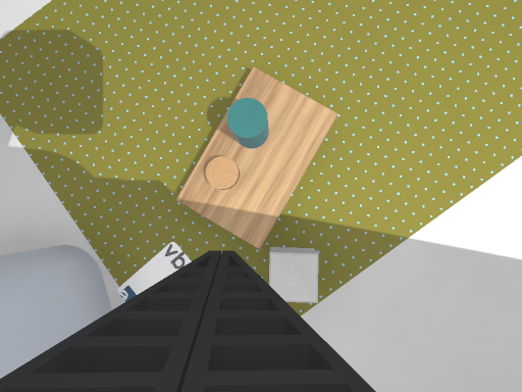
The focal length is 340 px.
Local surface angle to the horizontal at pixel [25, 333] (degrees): 90
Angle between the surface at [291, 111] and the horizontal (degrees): 0
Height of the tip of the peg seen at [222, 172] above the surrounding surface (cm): 0.8
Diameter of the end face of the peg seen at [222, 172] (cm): 2.1
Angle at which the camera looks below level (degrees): 87
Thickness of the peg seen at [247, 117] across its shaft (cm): 2.3
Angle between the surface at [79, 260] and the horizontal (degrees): 90
